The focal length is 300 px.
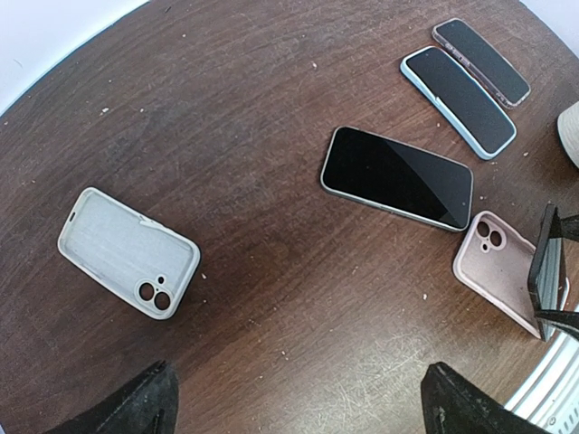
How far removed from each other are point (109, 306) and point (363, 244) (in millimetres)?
243

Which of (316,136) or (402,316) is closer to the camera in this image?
(402,316)

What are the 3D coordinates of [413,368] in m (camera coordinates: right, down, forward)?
(0.102, 0.125, 0.236)

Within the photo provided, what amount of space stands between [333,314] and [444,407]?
0.568 feet

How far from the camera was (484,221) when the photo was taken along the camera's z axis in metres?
0.270

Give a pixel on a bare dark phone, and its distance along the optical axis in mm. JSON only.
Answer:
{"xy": [397, 177], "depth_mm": 269}

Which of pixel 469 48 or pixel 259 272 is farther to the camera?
pixel 469 48

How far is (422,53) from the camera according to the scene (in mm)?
304

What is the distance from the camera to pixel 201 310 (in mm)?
246

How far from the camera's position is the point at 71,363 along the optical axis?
22.7cm

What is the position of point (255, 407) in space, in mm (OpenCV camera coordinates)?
(-36, 153, 226)

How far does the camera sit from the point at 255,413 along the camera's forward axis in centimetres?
22.5

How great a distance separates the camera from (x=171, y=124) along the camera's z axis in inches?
11.38

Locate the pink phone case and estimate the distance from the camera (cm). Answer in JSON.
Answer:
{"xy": [498, 263], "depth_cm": 25.7}

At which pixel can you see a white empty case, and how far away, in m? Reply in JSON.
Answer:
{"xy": [128, 252], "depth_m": 0.252}

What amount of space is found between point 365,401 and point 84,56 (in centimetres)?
55.1

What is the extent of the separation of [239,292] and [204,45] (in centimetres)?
29.3

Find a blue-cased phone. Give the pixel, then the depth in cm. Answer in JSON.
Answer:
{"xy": [459, 99], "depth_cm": 29.0}

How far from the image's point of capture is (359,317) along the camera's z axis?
247 millimetres

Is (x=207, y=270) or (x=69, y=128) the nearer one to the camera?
(x=207, y=270)

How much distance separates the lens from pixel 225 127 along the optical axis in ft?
0.945
